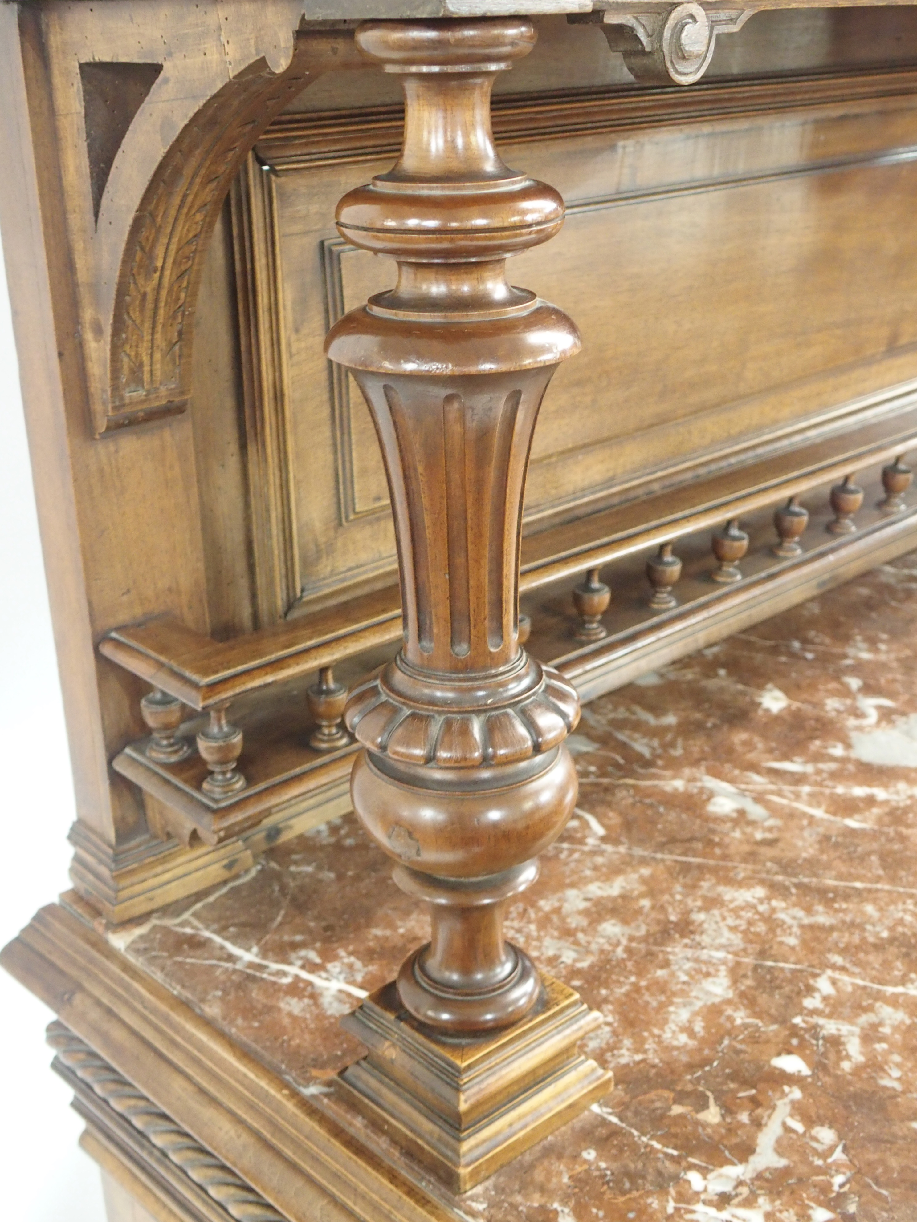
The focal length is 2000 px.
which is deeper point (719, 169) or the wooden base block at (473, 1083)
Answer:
point (719, 169)
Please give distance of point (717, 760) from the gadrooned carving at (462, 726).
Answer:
40.3 centimeters
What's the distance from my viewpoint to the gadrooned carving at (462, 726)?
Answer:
72.0 centimeters
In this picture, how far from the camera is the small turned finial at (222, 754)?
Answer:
88.8 centimeters
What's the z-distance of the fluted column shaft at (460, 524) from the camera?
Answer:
70.1 centimeters
